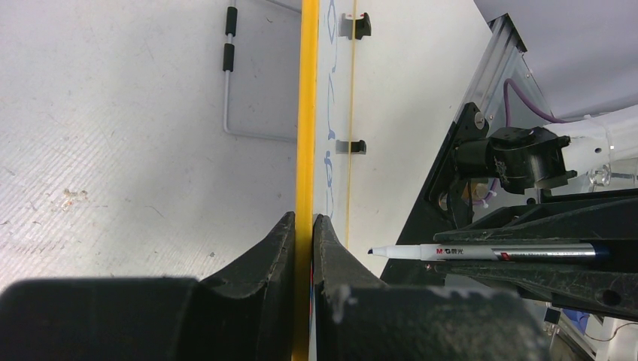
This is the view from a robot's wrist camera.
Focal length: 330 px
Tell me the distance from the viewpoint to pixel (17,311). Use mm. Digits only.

32

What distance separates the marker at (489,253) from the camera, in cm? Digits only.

17.8

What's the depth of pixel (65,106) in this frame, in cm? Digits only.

25.9

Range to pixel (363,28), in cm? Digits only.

40.4

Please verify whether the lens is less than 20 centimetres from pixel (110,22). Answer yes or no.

No

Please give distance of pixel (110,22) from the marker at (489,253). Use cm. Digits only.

33.7

